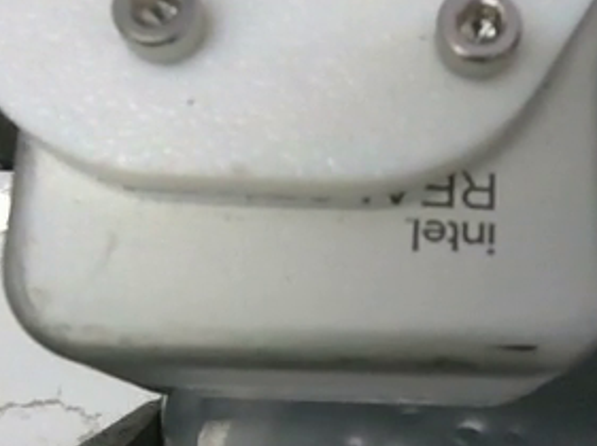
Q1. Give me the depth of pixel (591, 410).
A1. 127 mm

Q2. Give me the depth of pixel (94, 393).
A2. 244 mm

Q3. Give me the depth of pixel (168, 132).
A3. 54 mm

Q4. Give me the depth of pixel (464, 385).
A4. 58 mm

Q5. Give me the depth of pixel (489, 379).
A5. 56 mm

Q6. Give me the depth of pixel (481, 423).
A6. 130 mm

